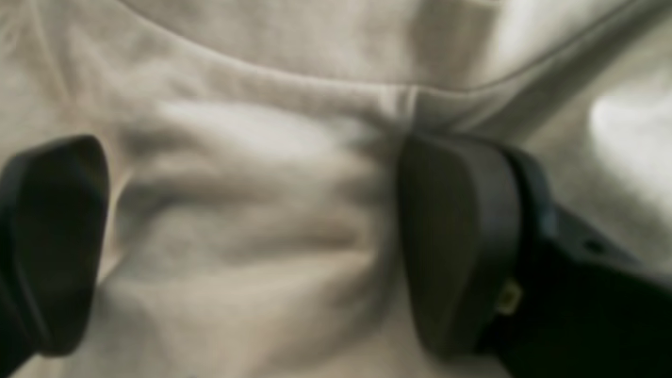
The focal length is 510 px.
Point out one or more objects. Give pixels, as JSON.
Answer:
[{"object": "collar", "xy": [258, 15]}]

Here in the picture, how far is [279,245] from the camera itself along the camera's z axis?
0.338 feet

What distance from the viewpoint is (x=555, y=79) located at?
4.27 inches

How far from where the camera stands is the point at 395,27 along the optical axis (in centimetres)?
10.6

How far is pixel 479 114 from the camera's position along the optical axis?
0.353 ft

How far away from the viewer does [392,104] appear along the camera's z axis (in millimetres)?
107

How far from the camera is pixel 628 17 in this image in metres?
0.108
